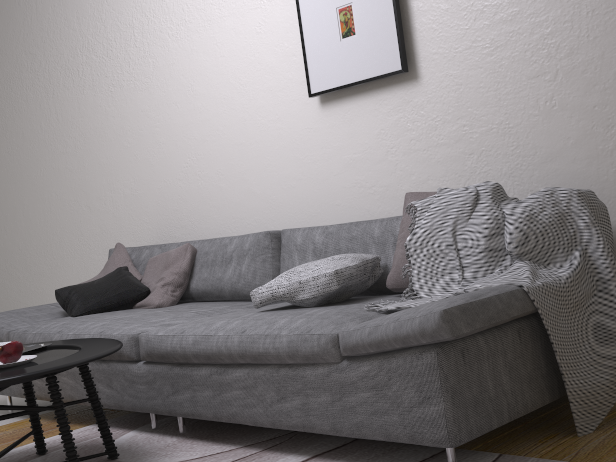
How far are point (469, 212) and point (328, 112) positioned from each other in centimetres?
126

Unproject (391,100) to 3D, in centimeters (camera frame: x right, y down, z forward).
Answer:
(37, -58, 393)

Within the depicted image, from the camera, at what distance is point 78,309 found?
4.25m

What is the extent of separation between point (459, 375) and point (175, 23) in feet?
10.2

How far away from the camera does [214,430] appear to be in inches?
136

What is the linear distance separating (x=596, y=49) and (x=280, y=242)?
1.61 m

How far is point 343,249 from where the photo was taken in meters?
3.76

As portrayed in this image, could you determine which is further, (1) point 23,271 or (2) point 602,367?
(1) point 23,271

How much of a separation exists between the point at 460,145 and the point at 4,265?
13.9 feet

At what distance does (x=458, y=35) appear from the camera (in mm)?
3654

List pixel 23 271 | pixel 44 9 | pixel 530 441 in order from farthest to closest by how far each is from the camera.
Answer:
pixel 23 271
pixel 44 9
pixel 530 441

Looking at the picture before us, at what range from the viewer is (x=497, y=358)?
266 centimetres

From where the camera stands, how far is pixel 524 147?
11.5ft

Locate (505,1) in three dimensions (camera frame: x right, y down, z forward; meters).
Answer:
(0.77, -0.90, 3.49)

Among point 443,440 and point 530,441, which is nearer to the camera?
point 443,440

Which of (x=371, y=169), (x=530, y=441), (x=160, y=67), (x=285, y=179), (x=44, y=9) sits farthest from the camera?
(x=44, y=9)

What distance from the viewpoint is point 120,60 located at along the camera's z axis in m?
5.34

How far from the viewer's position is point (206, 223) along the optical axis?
16.2 feet

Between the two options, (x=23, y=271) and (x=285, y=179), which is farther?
(x=23, y=271)

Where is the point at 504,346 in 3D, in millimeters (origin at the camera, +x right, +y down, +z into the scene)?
(588, 346, 2686)

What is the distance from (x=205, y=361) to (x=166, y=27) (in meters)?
2.46

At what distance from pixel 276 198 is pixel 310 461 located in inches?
74.4

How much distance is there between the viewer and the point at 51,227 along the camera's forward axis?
20.1ft
